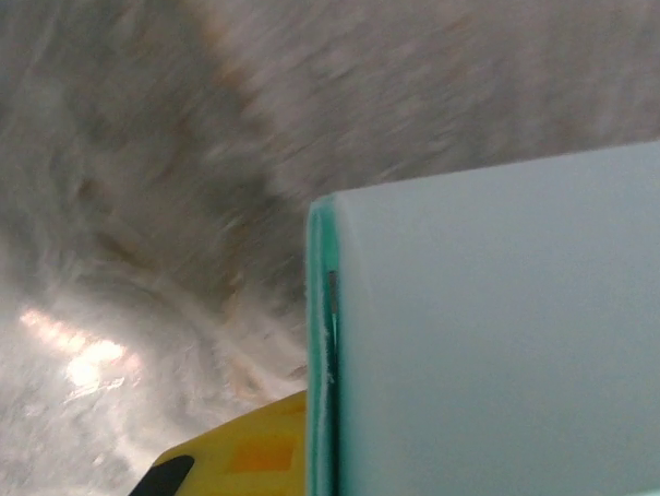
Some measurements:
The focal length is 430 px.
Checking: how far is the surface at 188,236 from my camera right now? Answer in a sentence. Its depth is about 8.8 cm.
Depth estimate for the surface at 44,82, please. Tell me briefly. Approximately 6.5 cm.
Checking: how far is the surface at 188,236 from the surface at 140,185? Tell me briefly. Estimated: 1.4 cm.
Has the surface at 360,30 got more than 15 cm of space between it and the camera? No.
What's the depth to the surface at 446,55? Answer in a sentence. The depth is 9.9 cm.
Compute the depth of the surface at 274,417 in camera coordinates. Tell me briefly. 7.5 cm.
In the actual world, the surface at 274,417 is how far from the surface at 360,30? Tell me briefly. Estimated: 7.6 cm.
